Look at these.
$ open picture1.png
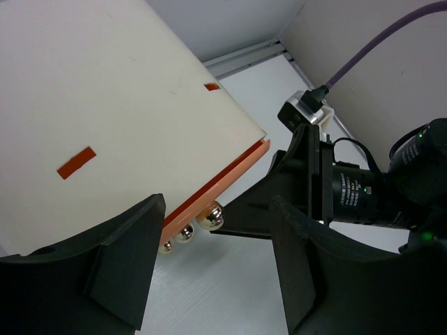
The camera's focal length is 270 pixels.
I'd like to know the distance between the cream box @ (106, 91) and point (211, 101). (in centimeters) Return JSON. {"answer_cm": 7.1}
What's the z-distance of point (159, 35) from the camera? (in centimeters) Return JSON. {"answer_cm": 20.2}
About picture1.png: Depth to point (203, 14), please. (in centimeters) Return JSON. {"answer_cm": 45.6}
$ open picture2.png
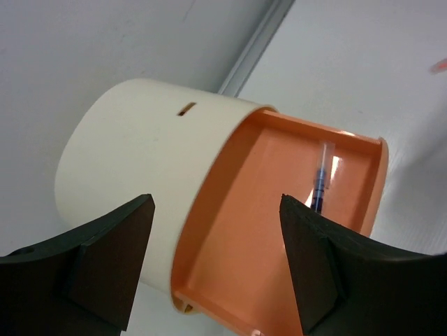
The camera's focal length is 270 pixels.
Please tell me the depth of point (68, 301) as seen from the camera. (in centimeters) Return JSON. {"answer_cm": 7.2}
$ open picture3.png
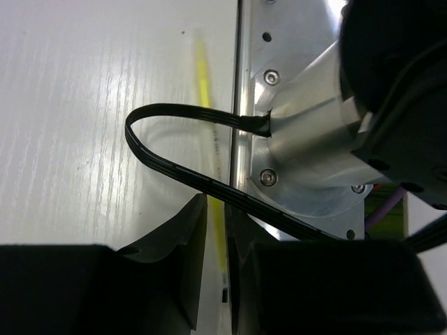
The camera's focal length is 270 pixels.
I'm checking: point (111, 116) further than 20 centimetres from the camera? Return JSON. {"answer": false}
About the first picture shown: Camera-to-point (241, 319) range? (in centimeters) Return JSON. {"answer_cm": 39.3}
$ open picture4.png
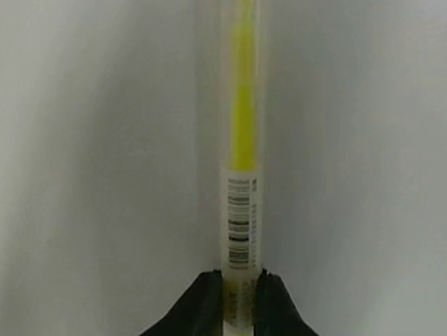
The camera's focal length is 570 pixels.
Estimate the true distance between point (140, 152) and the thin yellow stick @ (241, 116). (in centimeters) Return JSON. {"answer_cm": 2.7}
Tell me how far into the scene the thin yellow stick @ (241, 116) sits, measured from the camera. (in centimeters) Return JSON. {"answer_cm": 13.0}
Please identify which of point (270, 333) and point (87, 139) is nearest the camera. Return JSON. {"answer": "point (270, 333)"}
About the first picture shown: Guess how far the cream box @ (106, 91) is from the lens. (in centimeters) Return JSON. {"answer_cm": 17.2}
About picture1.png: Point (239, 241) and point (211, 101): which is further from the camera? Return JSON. {"answer": "point (239, 241)"}
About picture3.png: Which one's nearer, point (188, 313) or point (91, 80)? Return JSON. {"answer": "point (188, 313)"}
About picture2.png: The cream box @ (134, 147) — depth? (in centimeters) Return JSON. {"answer_cm": 24.4}
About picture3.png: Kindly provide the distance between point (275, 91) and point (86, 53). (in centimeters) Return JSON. {"answer_cm": 10.9}
